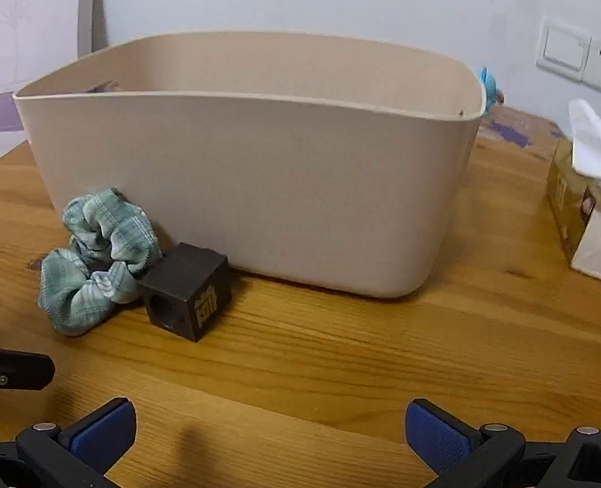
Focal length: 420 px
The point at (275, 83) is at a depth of 14.6 in.
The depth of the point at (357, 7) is 23.9 in.
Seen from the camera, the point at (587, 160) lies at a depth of 12.2 in.
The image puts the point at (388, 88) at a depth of 13.5 in.
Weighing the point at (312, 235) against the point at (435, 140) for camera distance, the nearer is the point at (435, 140).
